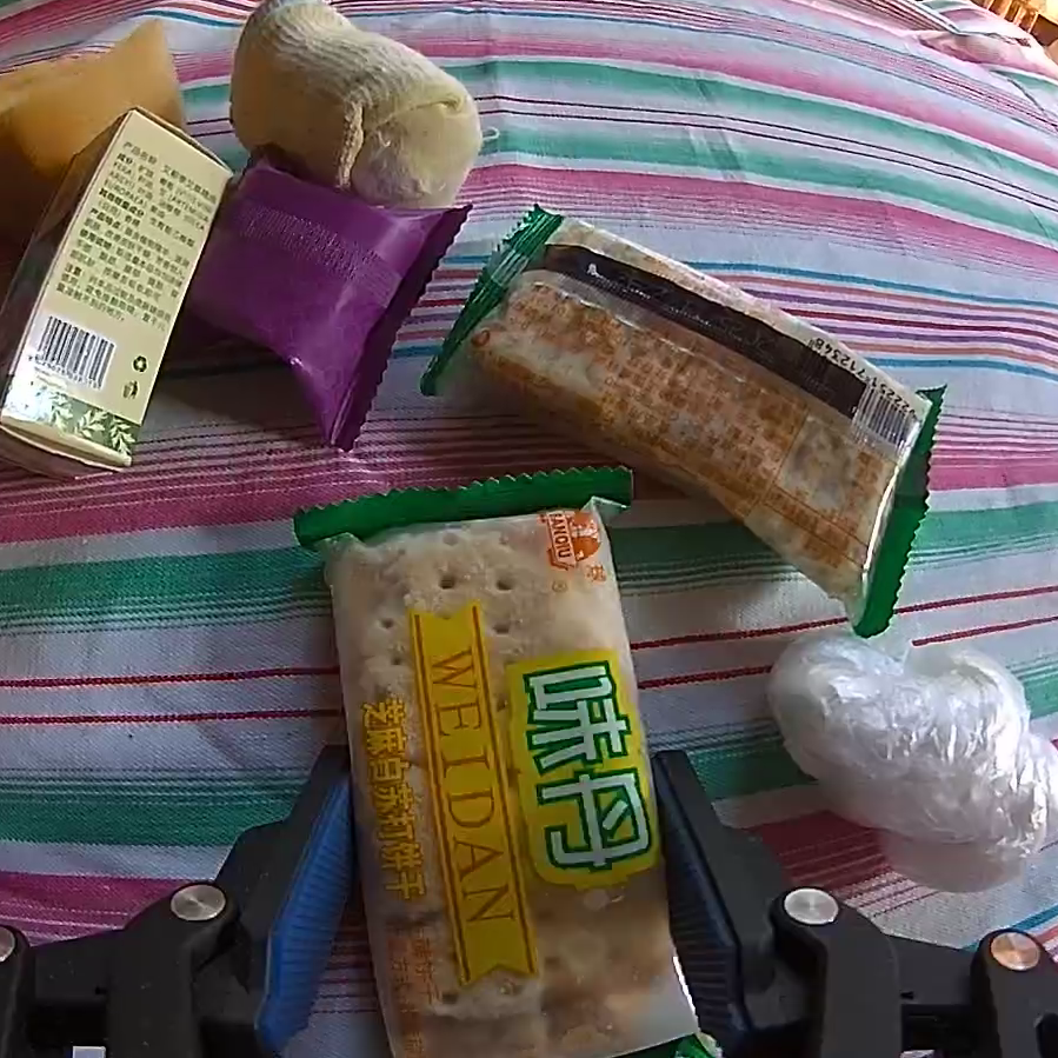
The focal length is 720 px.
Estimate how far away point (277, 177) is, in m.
0.130
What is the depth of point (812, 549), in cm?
12.7
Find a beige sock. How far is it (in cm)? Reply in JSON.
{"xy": [371, 120], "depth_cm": 12.4}
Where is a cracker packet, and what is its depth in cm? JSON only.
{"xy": [507, 838], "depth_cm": 10.1}
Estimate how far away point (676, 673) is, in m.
0.135
